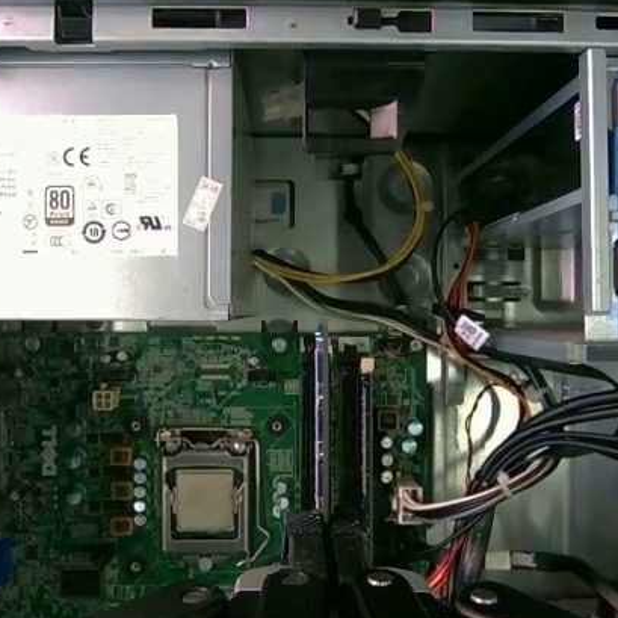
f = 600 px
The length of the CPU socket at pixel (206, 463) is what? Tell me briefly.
I'd guess 2.5 inches.
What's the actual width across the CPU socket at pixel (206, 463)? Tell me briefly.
Around 1.8 inches, I'd say.
